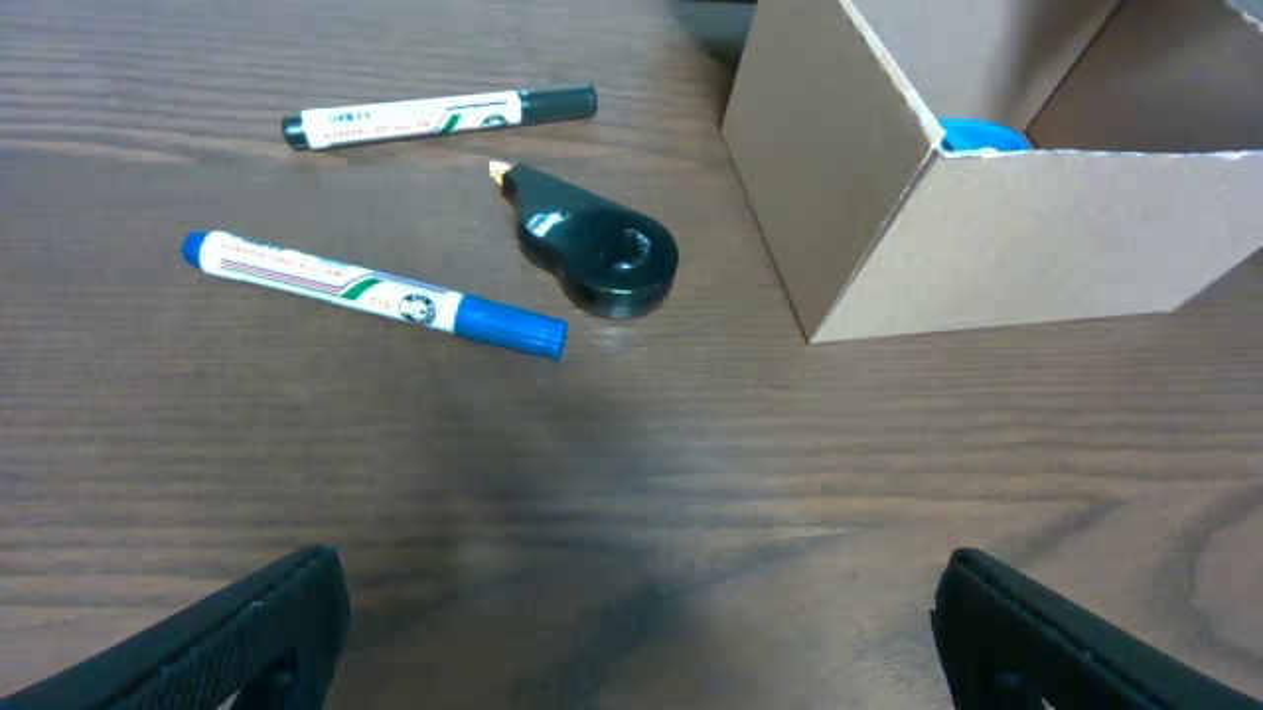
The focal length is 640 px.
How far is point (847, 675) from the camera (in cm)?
19.2
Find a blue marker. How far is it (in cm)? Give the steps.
Position in the image: (352, 286)
Edge pixels: (183, 244), (562, 339)
Size in pixels = √((562 − 183)² + (339 − 244)²) = 391 px
Real size ≈ 13.9 cm
Depth = focal length × real size ÷ size in pixels = 640 × 13.9 ÷ 391 = 22.8 cm
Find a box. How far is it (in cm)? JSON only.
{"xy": [928, 237], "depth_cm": 21.0}
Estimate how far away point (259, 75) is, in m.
0.302
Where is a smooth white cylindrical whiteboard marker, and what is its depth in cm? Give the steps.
Position in the image: (318, 129)
Edge pixels: (283, 132), (597, 103)
Size in pixels = √((597 − 283)² + (132 − 103)²) = 315 px
Real size ≈ 14.0 cm
Depth = focal length × real size ÷ size in pixels = 640 × 14.0 ÷ 315 = 28.4 cm
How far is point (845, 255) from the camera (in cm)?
22.8
